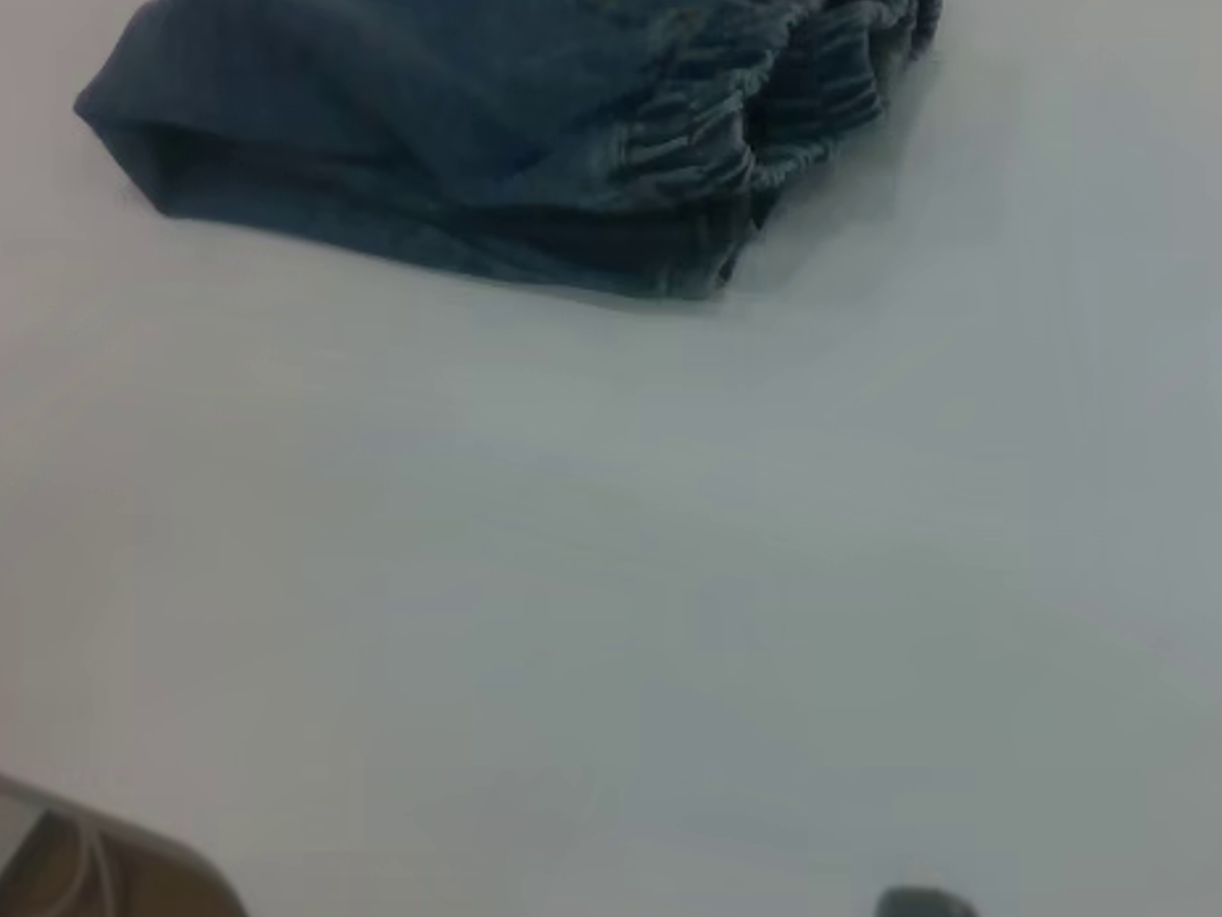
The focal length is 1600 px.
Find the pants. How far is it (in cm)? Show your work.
Pixel: (493, 83)
Endpoints: (77, 110), (883, 110)
Size in pixels = 883 - 77 = 806 px
True size ≈ 28.0 cm
Depth = focal length × true size / size in pixels = 1600 × 28.0 / 806 = 55.6 cm
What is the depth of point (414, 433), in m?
0.524
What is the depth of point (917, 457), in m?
0.513
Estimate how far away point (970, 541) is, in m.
0.495
